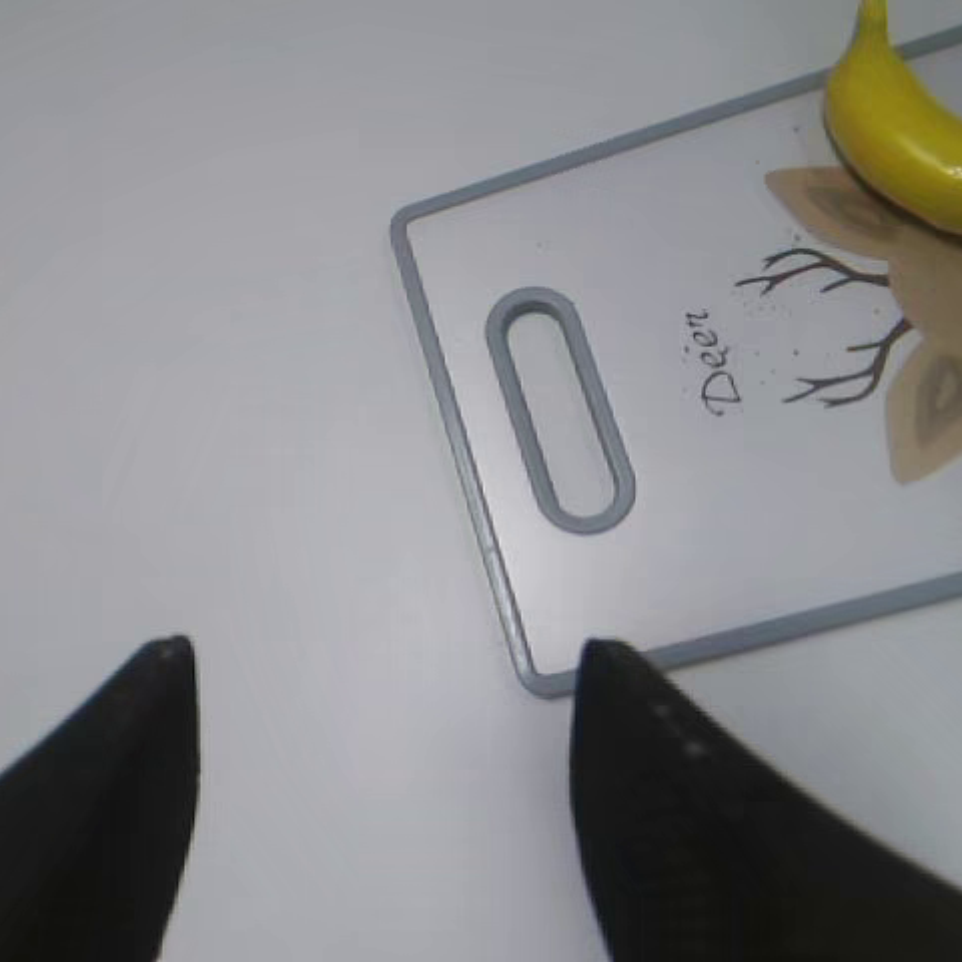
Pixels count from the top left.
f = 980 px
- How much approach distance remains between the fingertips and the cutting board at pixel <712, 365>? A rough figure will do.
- 11 in
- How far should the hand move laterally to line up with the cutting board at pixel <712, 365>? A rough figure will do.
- Right: 5 in
